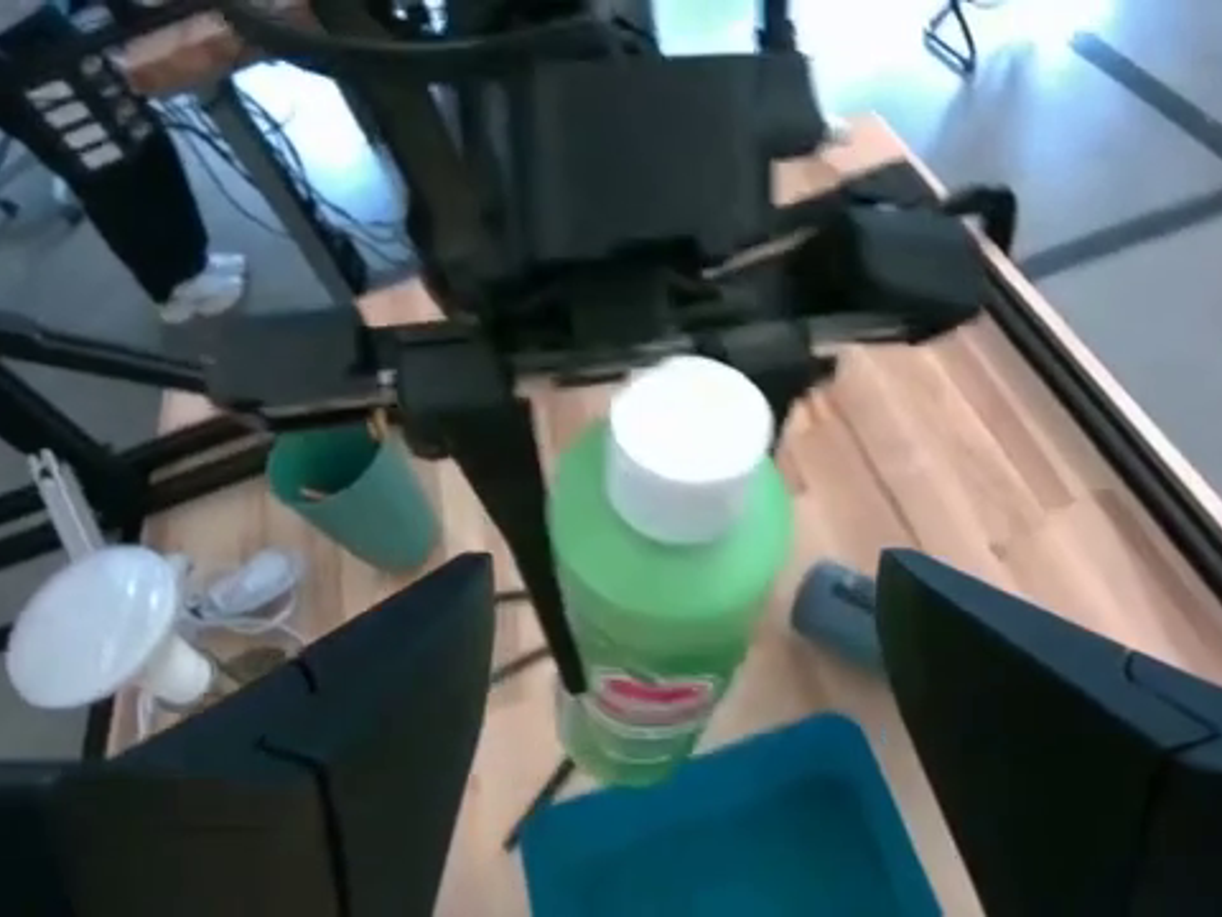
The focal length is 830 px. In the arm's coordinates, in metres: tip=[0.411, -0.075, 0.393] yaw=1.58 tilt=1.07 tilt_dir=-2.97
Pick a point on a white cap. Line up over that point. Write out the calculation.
White cap: pixel (691, 416)
Where the gripper would land: below the picture
Offset right in the picture ≈ -0.002 m
Offset up in the picture ≈ 0.035 m
Picture right, in the arm's axes = (cos(yaw), sin(yaw)) = (cos(1.58), sin(1.58)) = (-0.009, 1.000)
Picture up, in the arm's axes = (-sin(yaw), cos(yaw)) = (-1.000, -0.009)
Move = offset right × picture right + offset up × picture up = -0.002 × (-0.009, 1.000) + 0.035 × (-1.000, -0.009) = (-0.035, -0.002) m
New position = tip + move = (0.411, -0.075) + (-0.035, -0.002) = (0.376, -0.077) m
Distance to move = √((-0.035)² + (-0.002)²) = 0.035 m
Lined up already (within 0.02 m)? 0.035 ≥ 0.02, so no
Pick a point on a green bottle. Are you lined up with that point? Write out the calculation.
Green bottle: pixel (668, 505)
Where the gripper would land: below the picture
Offset right in the picture ≈ -0.008 m
Offset up in the picture ≈ 0.024 m
Picture right, in the arm's axes = (cos(yaw), sin(yaw)) = (cos(1.58), sin(1.58)) = (-0.009, 1.000)
Picture up, in the arm's axes = (-sin(yaw), cos(yaw)) = (-1.000, -0.009)
Move = offset right × picture right + offset up × picture up = -0.008 × (-0.009, 1.000) + 0.024 × (-1.000, -0.009) = (-0.024, -0.008) m
New position = tip + move = (0.411, -0.075) + (-0.024, -0.008) = (0.387, -0.083) m
Distance to move = √((-0.024)² + (-0.008)²) = 0.025 m
Lined up (within 0.02 m)? 0.025 ≥ 0.02, so no
